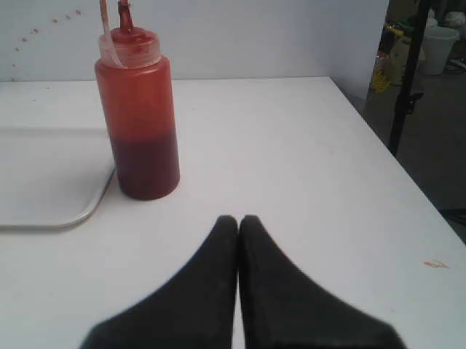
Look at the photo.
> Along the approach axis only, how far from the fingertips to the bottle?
9.1in or so.
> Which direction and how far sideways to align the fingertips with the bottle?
Best guess: 3.4in to the left.
